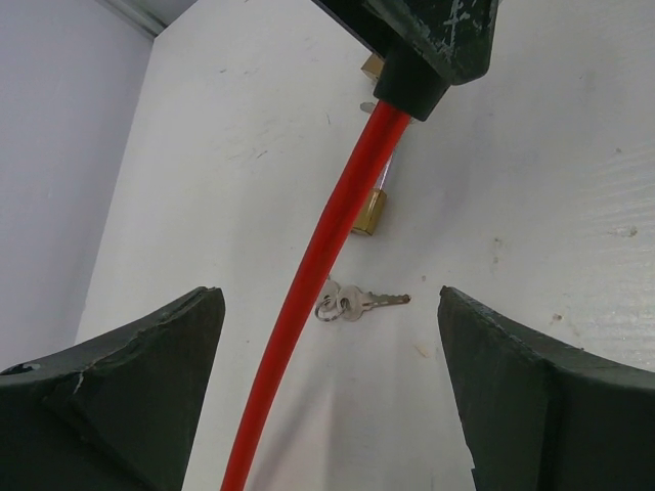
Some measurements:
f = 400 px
Query: Is the small key near (353, 301) positioned less than 5.9 centimeters from the arm's fingertips?
1: No
2: Yes
Result: 1
